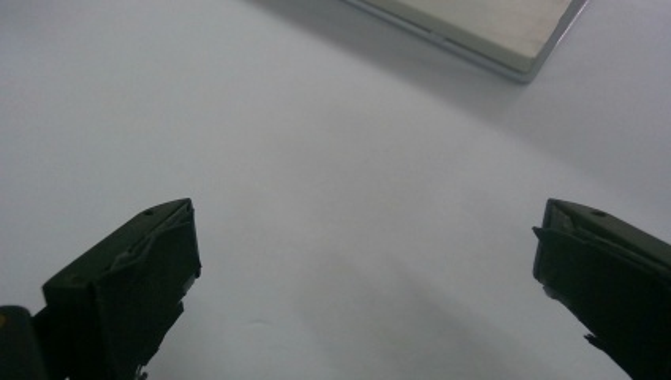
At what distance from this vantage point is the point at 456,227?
0.150m

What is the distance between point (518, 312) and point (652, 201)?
9.0 cm

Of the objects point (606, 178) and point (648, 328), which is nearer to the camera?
point (648, 328)

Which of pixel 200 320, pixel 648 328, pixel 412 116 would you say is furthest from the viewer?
pixel 412 116

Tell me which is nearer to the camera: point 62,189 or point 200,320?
point 200,320

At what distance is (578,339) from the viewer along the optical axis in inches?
5.03

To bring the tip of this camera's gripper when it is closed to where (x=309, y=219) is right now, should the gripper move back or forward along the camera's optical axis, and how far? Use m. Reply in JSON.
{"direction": "forward", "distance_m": 0.038}

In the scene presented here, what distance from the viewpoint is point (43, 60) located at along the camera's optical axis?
20.1 centimetres

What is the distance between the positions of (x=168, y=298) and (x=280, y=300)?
0.064 meters

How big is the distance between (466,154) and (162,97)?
0.536 feet

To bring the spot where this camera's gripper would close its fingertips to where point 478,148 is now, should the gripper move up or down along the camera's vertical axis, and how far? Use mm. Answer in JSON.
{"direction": "up", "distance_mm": 27}

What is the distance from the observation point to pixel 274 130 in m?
0.176

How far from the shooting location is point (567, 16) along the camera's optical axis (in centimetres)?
20.7

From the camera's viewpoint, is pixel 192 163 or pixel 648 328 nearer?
pixel 648 328

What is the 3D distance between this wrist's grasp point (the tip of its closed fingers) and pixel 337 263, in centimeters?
3.8

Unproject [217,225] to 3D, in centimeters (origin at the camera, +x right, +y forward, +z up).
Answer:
(-5.1, 14.9, -1.6)

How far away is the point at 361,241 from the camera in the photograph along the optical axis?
146 millimetres

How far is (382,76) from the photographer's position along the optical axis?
197 mm

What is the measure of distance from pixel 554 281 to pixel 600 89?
0.171 meters

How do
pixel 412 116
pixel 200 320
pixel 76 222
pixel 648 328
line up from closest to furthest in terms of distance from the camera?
pixel 648 328 → pixel 200 320 → pixel 76 222 → pixel 412 116

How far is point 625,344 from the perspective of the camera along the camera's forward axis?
0.064 metres

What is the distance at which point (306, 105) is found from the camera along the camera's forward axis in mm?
185

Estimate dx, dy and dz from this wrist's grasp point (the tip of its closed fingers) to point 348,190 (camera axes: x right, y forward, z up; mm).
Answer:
(-2, 46, 6)

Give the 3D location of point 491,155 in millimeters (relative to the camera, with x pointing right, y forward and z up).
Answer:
(77, 169, 17)

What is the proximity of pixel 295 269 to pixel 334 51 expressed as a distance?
5.35 inches

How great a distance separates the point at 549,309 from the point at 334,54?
6.69 inches

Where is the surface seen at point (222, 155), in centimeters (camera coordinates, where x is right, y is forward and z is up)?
(-5.5, 16.7, 1.6)
